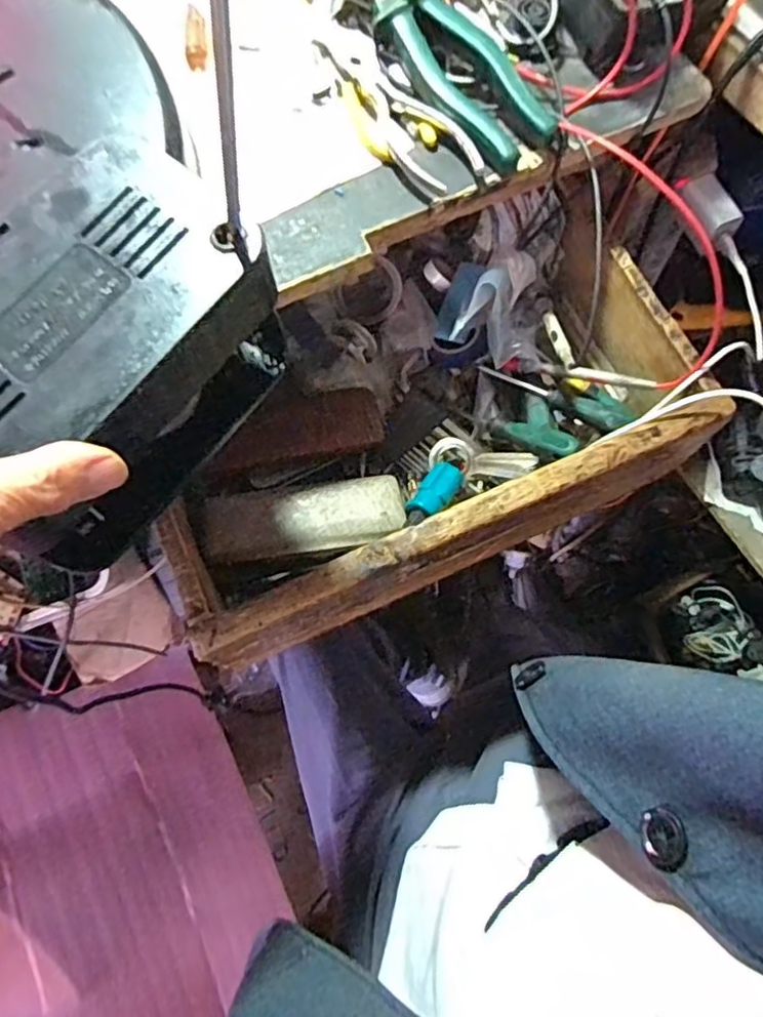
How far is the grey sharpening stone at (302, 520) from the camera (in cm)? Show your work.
Edge pixels: (199, 534), (404, 507)
Real size across the line of sight: about 15.5 cm
Apparent size = sqrt((404 - 199)^2 + (534 - 507)^2) = 207 px
Focal length: about 670 px
Depth = focal length * real size / apparent size = 670 * 15.5 / 207 = 50.2 cm
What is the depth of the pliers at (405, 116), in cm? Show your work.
Edge pixels: (324, 30), (483, 186)
Real size across the line of sight: about 14.5 cm
Apparent size = sqrt((483 - 324)^2 + (186 - 30)^2) = 223 px
Depth = focal length * real size / apparent size = 670 * 14.5 / 223 = 43.6 cm
